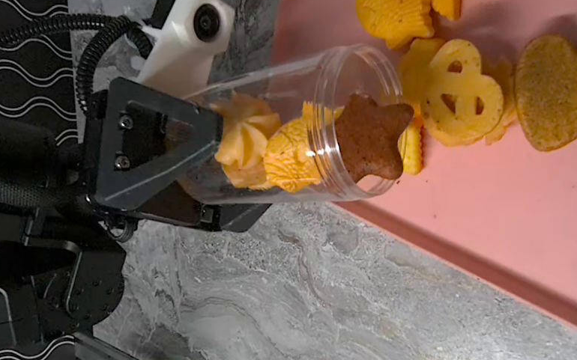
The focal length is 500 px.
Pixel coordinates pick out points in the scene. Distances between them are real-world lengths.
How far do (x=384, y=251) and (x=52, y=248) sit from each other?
238 mm

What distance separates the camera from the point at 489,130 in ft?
0.818

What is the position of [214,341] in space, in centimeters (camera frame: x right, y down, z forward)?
(-7.4, 15.5, 50.5)

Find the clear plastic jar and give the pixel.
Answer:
(305, 126)

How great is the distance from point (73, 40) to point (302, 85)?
0.567 m

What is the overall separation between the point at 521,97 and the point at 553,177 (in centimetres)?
4.5

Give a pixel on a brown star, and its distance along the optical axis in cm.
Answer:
(370, 141), 23.2 cm

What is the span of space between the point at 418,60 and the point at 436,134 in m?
0.046

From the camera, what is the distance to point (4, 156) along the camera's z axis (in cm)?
34.1

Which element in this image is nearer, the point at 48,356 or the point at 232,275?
the point at 232,275

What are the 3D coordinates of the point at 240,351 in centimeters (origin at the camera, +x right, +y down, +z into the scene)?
(-4.5, 15.4, 47.2)

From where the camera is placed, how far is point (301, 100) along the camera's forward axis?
0.238 m

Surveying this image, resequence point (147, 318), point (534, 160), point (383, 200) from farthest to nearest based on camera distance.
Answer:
point (147, 318)
point (383, 200)
point (534, 160)

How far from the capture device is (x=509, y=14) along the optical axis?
0.898 feet

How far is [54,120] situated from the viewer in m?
0.773

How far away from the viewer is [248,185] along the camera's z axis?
273mm

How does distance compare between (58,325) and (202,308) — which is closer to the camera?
(58,325)

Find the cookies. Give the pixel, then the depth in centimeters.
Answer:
(259, 153), 25.5 centimeters

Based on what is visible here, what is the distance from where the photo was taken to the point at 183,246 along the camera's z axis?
0.542m

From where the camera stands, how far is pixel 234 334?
47.9cm
